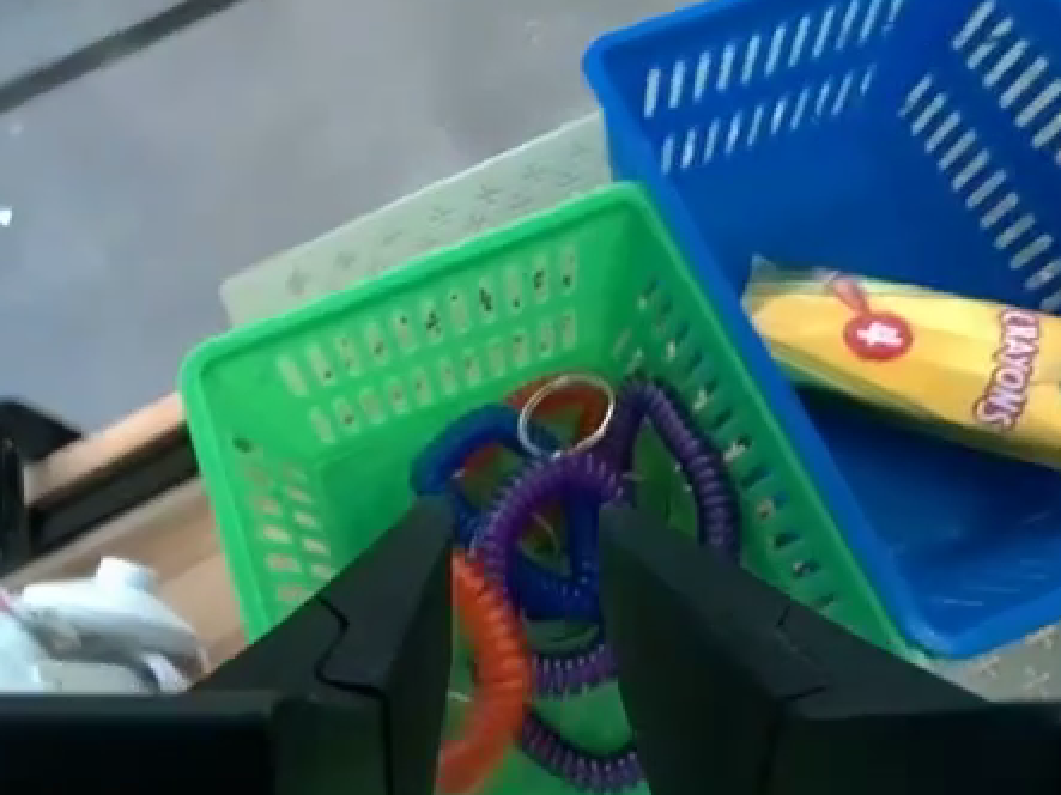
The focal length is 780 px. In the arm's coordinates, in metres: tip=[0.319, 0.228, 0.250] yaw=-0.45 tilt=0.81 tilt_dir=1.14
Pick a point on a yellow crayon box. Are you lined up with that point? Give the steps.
Yellow crayon box: pixel (973, 381)
Spot straight below the gripper: (505, 627)
Error right in the picture ≈ 0.110 m
Error up in the picture ≈ 0.053 m
Picture right, in the arm's axes = (cos(yaw), sin(yaw)) = (cos(-0.45), sin(-0.45)) = (0.900, -0.435)
Picture up, in the arm's axes = (-sin(yaw), cos(yaw)) = (0.435, 0.900)
Move = error right × picture right + error up × picture up = 0.110 × (0.900, -0.435) + 0.053 × (0.435, 0.900) = (0.122, 0.000) m
Target = tip + move = (0.319, 0.228) + (0.122, 0.000) = (0.441, 0.228) m
Distance to move = √(0.122² + 0.000²) = 0.122 m
Lined up (within 0.02 m)? 0.122 ≥ 0.02, so no
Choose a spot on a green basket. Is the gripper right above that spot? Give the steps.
Green basket: pixel (374, 393)
Spot straight below the gripper: (505, 627)
Error right in the picture ≈ -0.030 m
Error up in the picture ≈ 0.061 m
Picture right, in the arm's axes = (cos(yaw), sin(yaw)) = (cos(-0.45), sin(-0.45)) = (0.900, -0.435)
Picture up, in the arm's axes = (-sin(yaw), cos(yaw)) = (0.435, 0.900)
Move = error right × picture right + error up × picture up = -0.030 × (0.900, -0.435) + 0.061 × (0.435, 0.900) = (0.000, 0.068) m
Target = tip + move = (0.319, 0.228) + (0.000, 0.068) = (0.319, 0.296) m
Distance to move = √(0.000² + 0.068²) = 0.068 m
Lined up (within 0.02 m)? 0.068 ≥ 0.02, so no
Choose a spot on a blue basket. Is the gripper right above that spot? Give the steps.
Blue basket: pixel (877, 118)
Spot straight below the gripper: (505, 627)
Error right in the picture ≈ 0.116 m
Error up in the picture ≈ 0.147 m
Picture right, in the arm's axes = (cos(yaw), sin(yaw)) = (cos(-0.45), sin(-0.45)) = (0.900, -0.435)
Picture up, in the arm's axes = (-sin(yaw), cos(yaw)) = (0.435, 0.900)
Move = error right × picture right + error up × picture up = 0.116 × (0.900, -0.435) + 0.147 × (0.435, 0.900) = (0.168, 0.082) m
Target = tip + move = (0.319, 0.228) + (0.168, 0.082) = (0.487, 0.310) m
Distance to move = √(0.168² + 0.082²) = 0.187 m
Lined up (within 0.02 m)? 0.187 ≥ 0.02, so no
